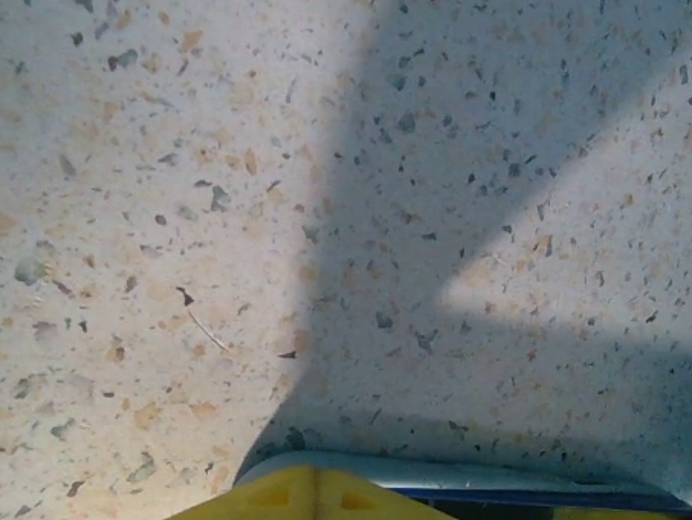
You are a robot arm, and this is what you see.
Distance of point column 616, row 118 from the lens in metres? Number only.
0.14
how far away is point column 576, row 380 from point column 399, row 470
Answer in metres. Number only.
0.06
Between point column 420, row 269 and point column 269, row 169, what's closest to the camera?
point column 269, row 169
Depth of point column 303, row 130 from the viewer in metres? Number only.
0.09
